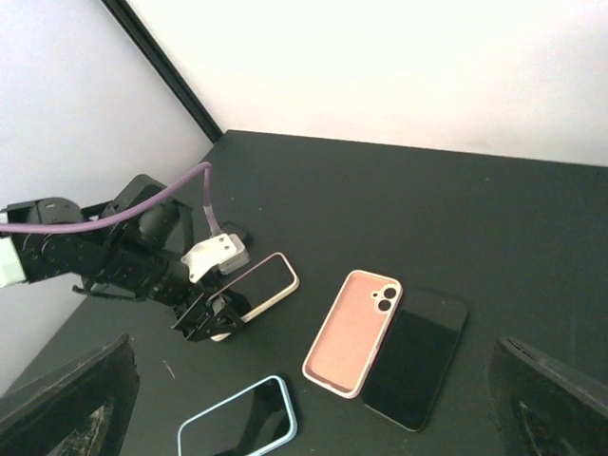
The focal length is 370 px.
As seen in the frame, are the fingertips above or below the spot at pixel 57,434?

above

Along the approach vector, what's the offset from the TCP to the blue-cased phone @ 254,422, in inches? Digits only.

8.5

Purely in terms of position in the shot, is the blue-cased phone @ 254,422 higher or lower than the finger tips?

lower

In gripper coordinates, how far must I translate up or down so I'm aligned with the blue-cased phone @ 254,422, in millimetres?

320 down

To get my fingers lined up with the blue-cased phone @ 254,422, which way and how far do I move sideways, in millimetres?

61 left

